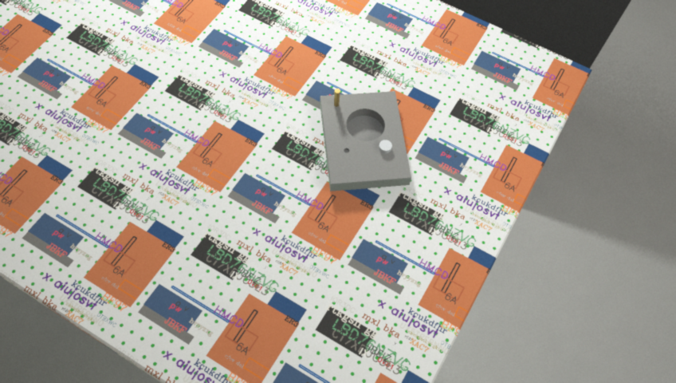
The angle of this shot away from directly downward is 28°.
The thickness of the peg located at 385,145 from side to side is 1.5 cm.
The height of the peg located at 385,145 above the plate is 0.6 cm.
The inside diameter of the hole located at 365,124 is 4.6 cm.
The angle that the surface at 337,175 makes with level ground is 0°.
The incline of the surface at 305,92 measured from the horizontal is 0°.
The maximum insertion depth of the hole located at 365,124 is 1.5 cm.
